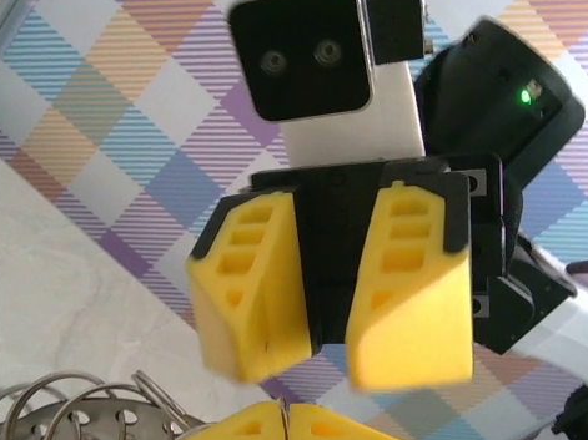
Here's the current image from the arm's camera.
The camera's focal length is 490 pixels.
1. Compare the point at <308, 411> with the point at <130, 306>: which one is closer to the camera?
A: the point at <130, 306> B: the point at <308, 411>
B
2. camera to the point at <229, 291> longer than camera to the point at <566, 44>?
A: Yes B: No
B
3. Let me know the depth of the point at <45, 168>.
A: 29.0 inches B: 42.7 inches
A
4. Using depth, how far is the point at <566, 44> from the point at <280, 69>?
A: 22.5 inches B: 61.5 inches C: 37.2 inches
A
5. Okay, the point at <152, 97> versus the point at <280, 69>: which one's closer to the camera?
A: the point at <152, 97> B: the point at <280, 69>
B
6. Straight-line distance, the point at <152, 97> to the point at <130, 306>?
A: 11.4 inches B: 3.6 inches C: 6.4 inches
A
